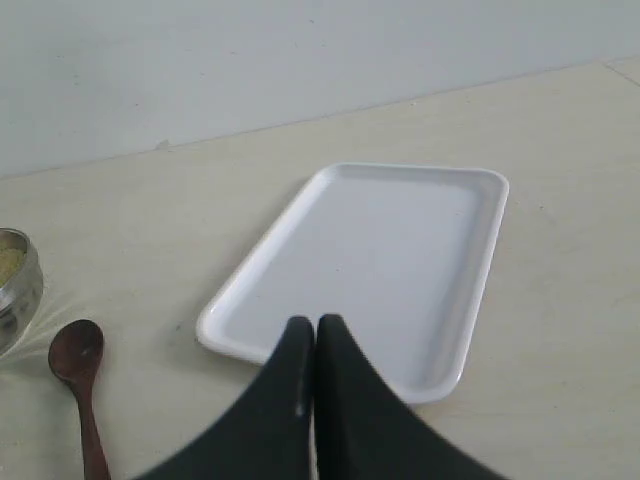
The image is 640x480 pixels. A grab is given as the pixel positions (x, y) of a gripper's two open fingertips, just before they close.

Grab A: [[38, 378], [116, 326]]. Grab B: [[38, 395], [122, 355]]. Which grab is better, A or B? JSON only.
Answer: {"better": "A", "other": "slips"}

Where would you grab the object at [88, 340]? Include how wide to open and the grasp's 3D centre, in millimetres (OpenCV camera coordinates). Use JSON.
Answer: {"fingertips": [[30, 387], [117, 317]], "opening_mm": 76, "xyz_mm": [-188, 102, 387]}

